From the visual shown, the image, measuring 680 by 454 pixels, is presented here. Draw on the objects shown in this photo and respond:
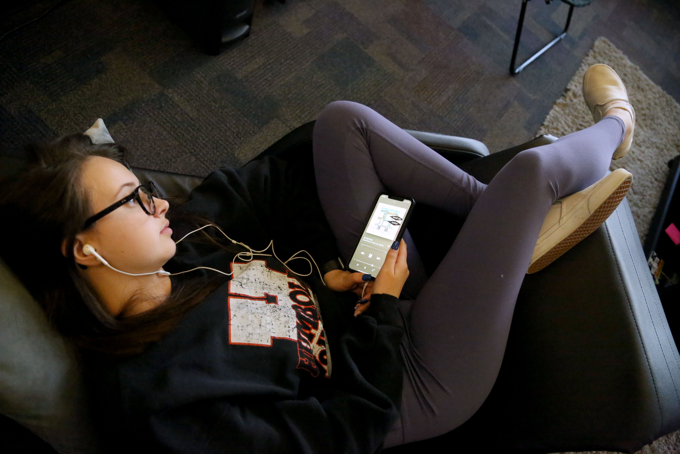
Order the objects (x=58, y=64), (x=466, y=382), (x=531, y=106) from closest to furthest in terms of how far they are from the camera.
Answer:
(x=466, y=382)
(x=58, y=64)
(x=531, y=106)

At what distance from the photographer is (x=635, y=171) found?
1804 mm

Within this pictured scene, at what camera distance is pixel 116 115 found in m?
1.56

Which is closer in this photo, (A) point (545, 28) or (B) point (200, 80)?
(B) point (200, 80)

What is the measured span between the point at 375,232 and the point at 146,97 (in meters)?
1.10

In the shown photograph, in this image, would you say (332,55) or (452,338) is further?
(332,55)

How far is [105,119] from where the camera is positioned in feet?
5.07

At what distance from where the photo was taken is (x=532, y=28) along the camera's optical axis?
7.04ft

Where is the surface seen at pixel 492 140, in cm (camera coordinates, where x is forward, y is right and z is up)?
(181, 63, 36)

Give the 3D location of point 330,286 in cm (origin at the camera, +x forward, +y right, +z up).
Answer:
(108, -2, -15)

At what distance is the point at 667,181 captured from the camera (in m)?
1.79

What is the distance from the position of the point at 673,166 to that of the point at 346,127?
1.55 meters

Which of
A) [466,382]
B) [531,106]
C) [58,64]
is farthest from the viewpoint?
[531,106]

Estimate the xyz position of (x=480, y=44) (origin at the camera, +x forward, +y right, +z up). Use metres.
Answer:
(2.04, 0.65, 0.85)

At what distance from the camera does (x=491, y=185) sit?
0.97 m

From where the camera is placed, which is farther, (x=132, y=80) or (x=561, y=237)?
(x=132, y=80)

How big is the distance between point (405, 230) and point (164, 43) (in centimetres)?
130

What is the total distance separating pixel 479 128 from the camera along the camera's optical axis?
1.83m

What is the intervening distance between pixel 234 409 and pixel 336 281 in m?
0.39

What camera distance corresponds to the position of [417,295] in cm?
103

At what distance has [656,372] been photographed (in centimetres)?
78

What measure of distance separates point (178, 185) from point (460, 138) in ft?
2.54

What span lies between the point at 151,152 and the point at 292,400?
1.09 metres
